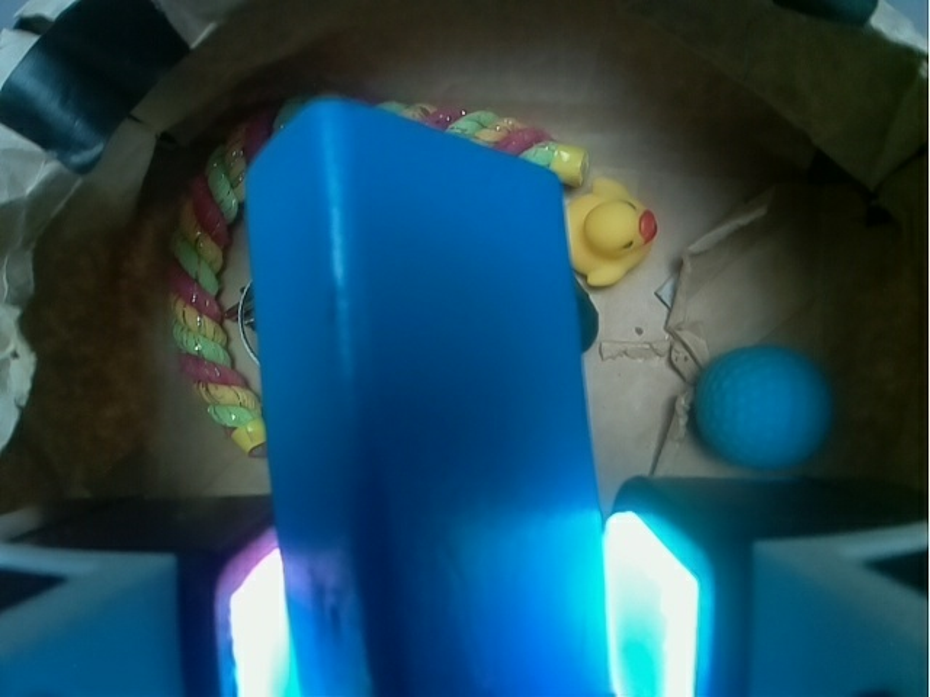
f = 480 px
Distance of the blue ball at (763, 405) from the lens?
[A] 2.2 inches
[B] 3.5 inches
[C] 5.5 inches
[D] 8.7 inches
[C]

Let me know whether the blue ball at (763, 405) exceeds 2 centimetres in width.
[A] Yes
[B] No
[A]

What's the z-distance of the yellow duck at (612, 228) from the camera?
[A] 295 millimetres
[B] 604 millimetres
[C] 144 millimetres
[C]

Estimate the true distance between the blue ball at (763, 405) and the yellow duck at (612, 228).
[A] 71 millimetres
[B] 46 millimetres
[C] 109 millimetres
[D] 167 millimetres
[A]

